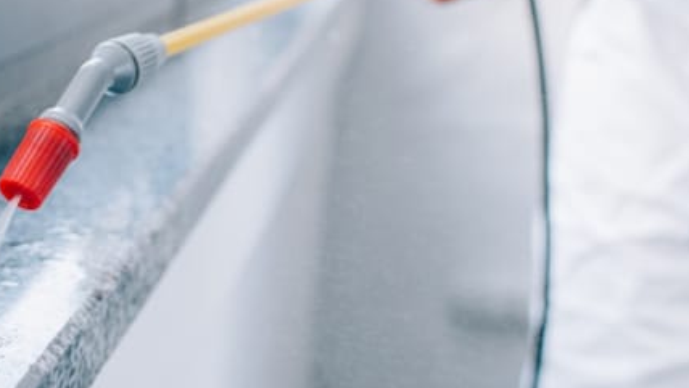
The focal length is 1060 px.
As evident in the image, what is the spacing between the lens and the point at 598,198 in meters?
0.97

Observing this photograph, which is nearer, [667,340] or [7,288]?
[7,288]

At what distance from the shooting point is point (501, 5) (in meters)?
2.05

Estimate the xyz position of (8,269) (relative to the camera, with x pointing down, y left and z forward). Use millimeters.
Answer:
(34, 151, 469)

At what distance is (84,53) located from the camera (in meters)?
0.88

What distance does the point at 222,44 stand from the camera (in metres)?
1.11

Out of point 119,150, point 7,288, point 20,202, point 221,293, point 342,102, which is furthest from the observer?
point 342,102

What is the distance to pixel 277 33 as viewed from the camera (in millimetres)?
1217

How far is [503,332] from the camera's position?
7.12 feet

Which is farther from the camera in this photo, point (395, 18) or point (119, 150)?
point (395, 18)

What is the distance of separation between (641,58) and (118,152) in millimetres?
490

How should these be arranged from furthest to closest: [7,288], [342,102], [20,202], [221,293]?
[342,102] → [221,293] → [7,288] → [20,202]

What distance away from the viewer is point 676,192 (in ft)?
3.03

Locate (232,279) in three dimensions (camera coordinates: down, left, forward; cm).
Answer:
(8, 10, 97)

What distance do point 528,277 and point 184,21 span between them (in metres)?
1.19

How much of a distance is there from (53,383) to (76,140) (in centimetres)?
9

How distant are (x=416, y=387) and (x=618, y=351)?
1223mm

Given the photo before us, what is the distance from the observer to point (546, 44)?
2030mm

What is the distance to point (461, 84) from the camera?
2103mm

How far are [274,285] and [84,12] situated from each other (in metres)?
0.55

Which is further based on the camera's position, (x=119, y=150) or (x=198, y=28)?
(x=119, y=150)

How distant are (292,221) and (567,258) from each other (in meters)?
0.51

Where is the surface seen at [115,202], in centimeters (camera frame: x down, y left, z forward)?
(0, 13, 58)
